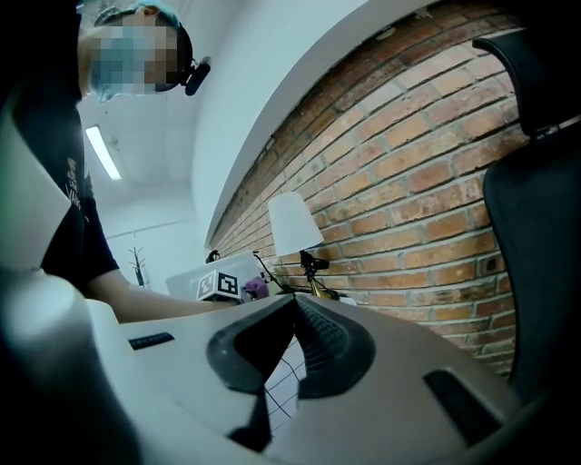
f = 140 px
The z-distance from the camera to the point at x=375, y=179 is 32 cm.
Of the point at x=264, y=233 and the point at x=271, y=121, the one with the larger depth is the point at x=264, y=233.
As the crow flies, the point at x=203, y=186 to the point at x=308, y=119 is 137 cm.
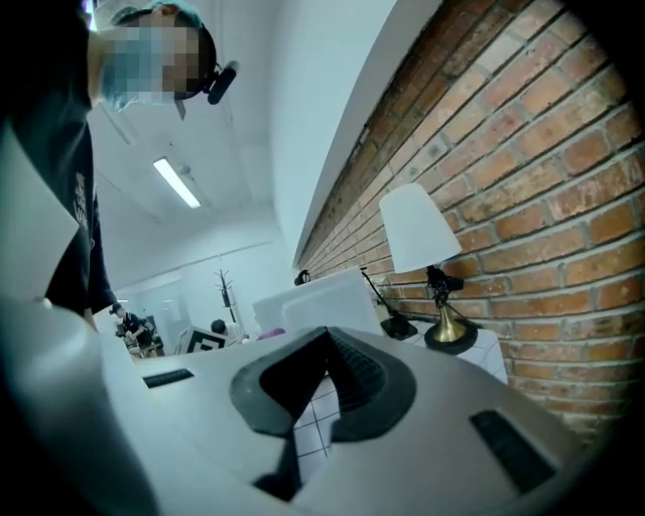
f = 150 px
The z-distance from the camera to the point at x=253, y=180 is 251 cm.
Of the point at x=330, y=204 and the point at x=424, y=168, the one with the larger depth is the point at x=330, y=204.
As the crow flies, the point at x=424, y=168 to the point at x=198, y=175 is 298 cm.
